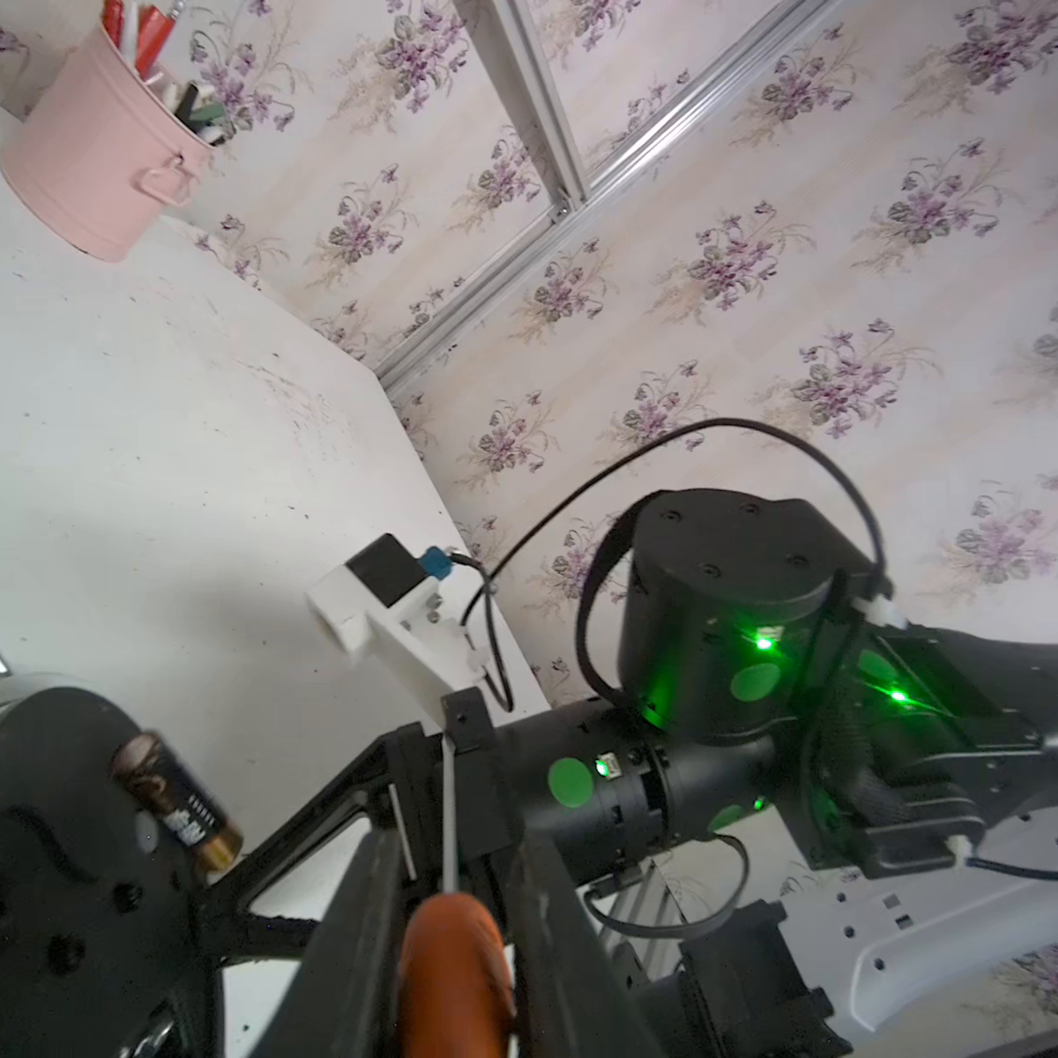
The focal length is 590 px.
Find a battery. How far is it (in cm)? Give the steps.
Pixel: (150, 769)
Edge pixels: (126, 742), (229, 866)
Size in pixels = sqrt((229 - 126)^2 + (866 - 742)^2) = 161 px
Actual size: about 5.3 cm
Distance from the camera = focal length * actual size / size in pixels = 590 * 5.3 / 161 = 19.4 cm
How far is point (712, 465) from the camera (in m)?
0.777
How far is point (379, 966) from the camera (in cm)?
6.9
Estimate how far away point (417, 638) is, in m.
0.243
